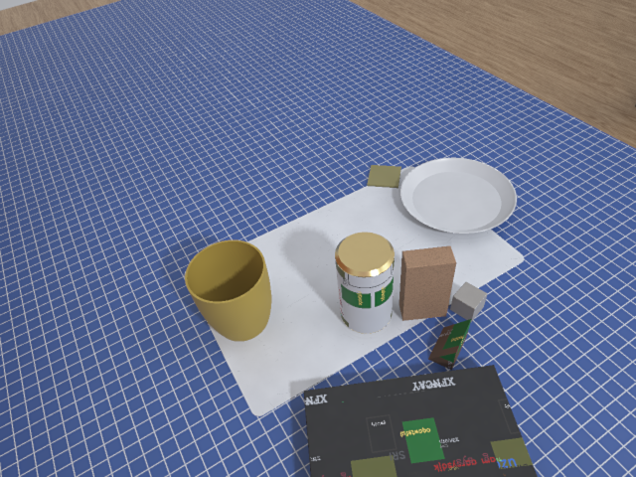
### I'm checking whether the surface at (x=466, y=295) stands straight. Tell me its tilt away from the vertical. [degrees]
90°.

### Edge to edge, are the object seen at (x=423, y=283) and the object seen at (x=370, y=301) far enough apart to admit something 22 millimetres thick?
Nope.

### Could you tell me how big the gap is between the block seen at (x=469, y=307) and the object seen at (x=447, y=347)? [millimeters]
21 millimetres.

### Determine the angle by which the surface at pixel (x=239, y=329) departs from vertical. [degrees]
8°.

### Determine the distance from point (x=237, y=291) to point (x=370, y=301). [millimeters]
196 millimetres.

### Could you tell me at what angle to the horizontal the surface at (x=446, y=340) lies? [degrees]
54°.

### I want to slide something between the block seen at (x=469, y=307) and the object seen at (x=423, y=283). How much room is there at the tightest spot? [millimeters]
7 millimetres.

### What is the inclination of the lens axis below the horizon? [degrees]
47°.

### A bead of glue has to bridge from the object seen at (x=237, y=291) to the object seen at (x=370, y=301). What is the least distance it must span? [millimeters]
81 millimetres.

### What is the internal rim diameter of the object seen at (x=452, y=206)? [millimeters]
168 millimetres.

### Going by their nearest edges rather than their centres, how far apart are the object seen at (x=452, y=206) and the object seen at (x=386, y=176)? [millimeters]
15 millimetres.

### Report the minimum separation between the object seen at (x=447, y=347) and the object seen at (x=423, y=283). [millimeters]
14 millimetres.

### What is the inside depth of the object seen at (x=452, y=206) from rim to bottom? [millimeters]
14 millimetres.

